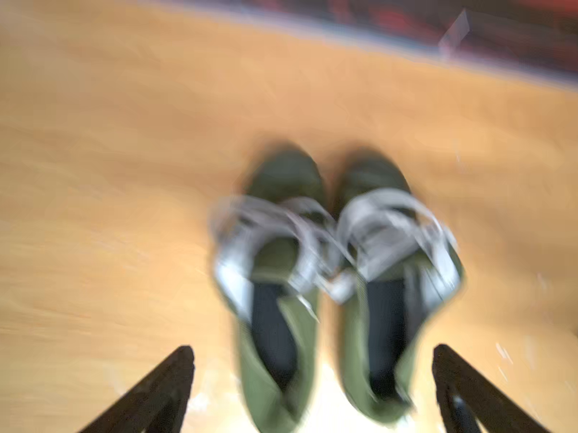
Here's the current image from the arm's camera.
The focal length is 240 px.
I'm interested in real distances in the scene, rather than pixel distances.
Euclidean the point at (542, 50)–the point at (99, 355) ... 69.4cm.
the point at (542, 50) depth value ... 35.0cm.
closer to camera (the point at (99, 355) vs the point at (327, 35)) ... The point at (99, 355).
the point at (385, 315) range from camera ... 23.8cm.
